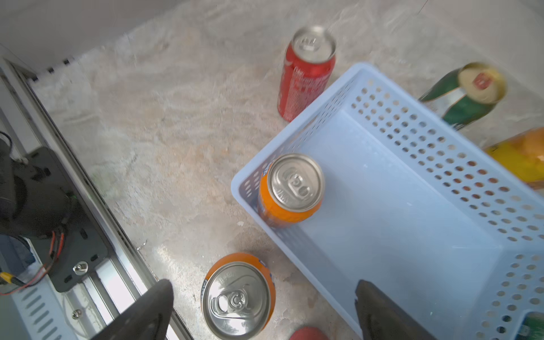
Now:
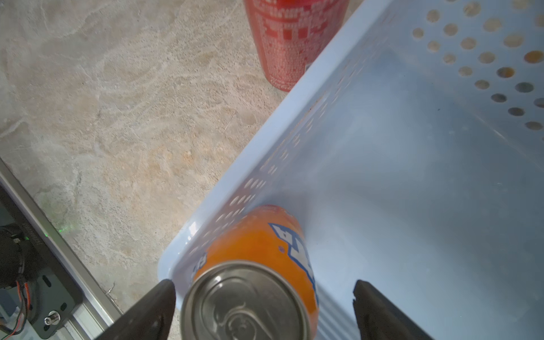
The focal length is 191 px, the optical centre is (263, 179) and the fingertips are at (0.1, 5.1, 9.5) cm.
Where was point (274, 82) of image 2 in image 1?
[285, 116]
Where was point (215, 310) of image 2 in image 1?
[282, 175]
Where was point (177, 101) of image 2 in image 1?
[222, 119]
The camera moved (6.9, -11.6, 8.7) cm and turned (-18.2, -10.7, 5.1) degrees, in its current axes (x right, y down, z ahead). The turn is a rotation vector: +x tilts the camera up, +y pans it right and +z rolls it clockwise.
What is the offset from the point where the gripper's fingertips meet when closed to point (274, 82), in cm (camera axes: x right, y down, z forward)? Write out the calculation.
In image 1: (285, 116)
Lens distortion: small
Without the rotation = (285, 116) rotated by (18.2, 10.7, -5.1) degrees = (320, 29)
Disparity in y = 29 − 82 = -53 px
Pixels from centre = 29 − 179 = -150 px
Depth = (focal length × move down − pixels from centre × move ahead) / disparity = (191 × (-11.6) − (-150) × 8.7) / (-53) = (-2215.6 − (-1305)) / (-53) = -910.6 / (-53) = 17.2 cm
Right of the camera ≈ 1.0 cm
Down from the camera ≈ -8.2 cm
Offset = (right, down, depth) − fingertips = (1.0, -8.2, 17.2) − (0.1, 5.1, 9.5) = (0.9, -13.3, 7.7) cm
Would the fingertips close on that exact spot? no
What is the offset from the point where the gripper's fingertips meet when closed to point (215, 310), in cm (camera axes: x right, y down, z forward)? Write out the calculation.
In image 1: (282, 175)
Lens distortion: small
Without the rotation = (282, 175) rotated by (18.2, 10.7, -5.1) degrees = (318, 107)
Disparity in y = 107 − 310 = -203 px
Pixels from centre = 107 − 179 = -72 px
Depth = (focal length × move down − pixels from centre × move ahead) / disparity = (191 × (-11.6) − (-72) × 8.7) / (-203) = (-2215.6 − (-626.4)) / (-203) = -1589.2 / (-203) = 7.8 cm
Right of the camera ≈ -2.0 cm
Down from the camera ≈ 5.0 cm
Offset = (right, down, depth) − fingertips = (-2.0, 5.0, 7.8) − (0.1, 5.1, 9.5) = (-2.1, -0.1, -1.7) cm
Would the fingertips close on that exact spot? maybe
